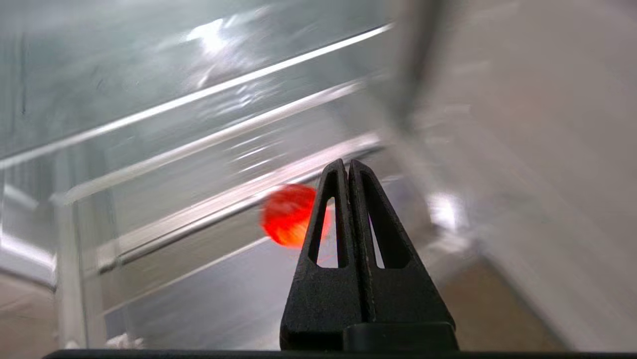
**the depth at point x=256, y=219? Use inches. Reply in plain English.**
20.2 inches from the camera.

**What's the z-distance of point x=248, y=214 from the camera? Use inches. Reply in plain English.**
20.4 inches, roughly.

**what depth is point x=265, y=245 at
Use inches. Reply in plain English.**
20.1 inches.

